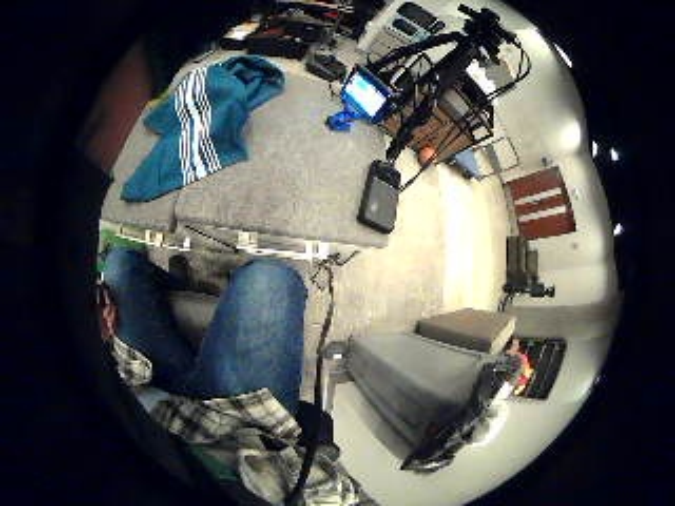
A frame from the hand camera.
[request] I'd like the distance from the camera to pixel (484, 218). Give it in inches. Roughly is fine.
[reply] 67 inches, roughly.
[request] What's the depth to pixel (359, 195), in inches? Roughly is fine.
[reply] 12 inches from the camera.
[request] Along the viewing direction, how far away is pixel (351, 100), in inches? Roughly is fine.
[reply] 12 inches.
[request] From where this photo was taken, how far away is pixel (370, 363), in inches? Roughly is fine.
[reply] Roughly 24 inches.
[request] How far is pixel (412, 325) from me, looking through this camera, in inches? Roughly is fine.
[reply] Looks like 40 inches.
